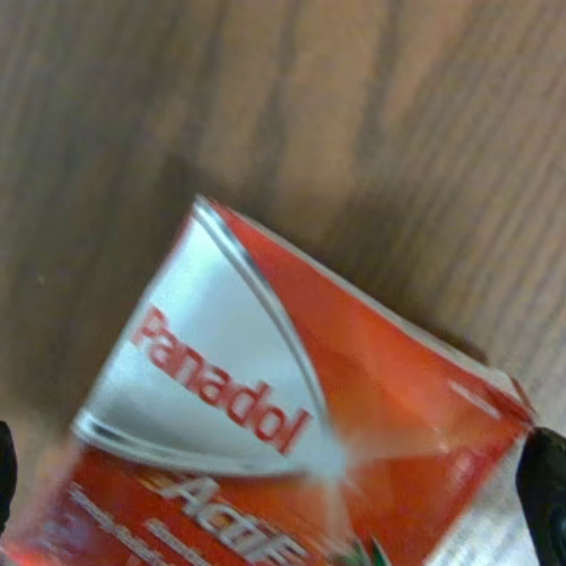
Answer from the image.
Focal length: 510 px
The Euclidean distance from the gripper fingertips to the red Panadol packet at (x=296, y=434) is 0.012 metres.
